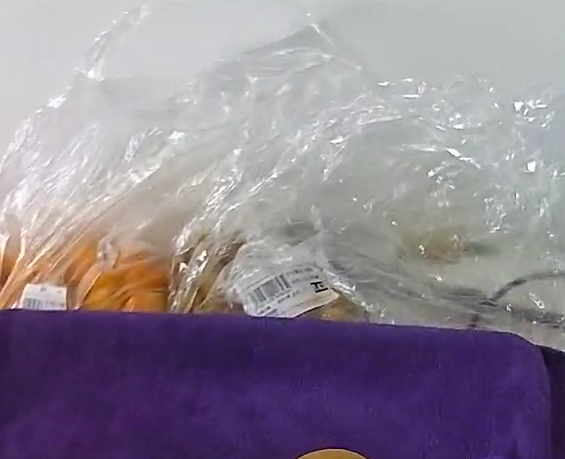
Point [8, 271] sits 14.3 inches from the camera.
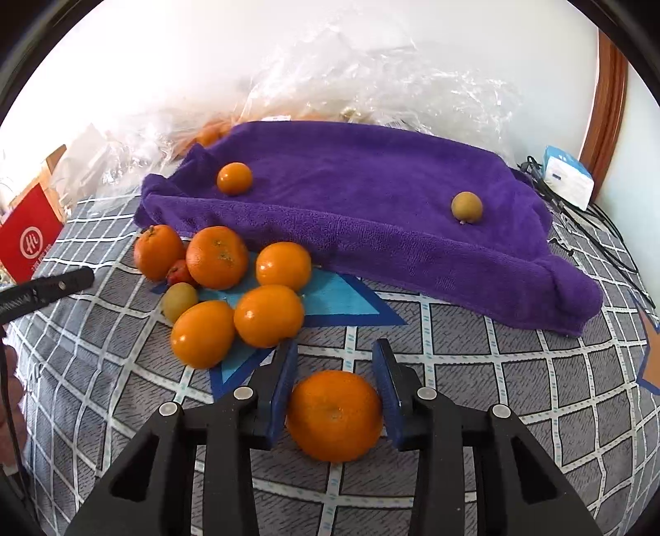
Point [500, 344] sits 4.9 inches from the camera.
